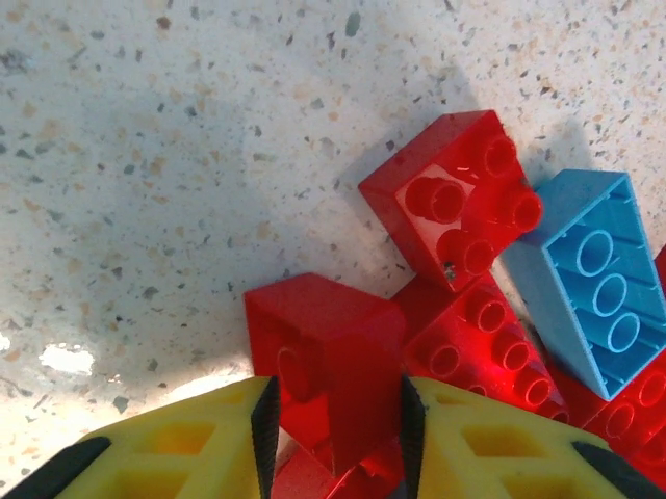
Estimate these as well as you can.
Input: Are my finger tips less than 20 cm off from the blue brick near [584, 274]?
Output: yes
